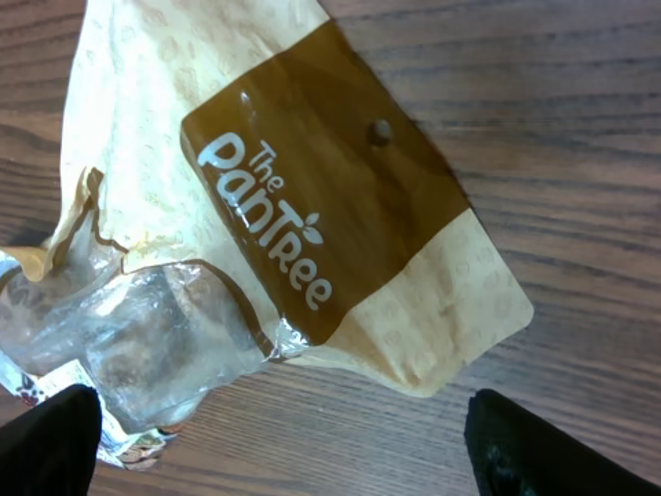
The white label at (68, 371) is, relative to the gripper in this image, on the left.
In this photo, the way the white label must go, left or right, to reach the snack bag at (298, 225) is right.
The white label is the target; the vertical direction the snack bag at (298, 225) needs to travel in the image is down.
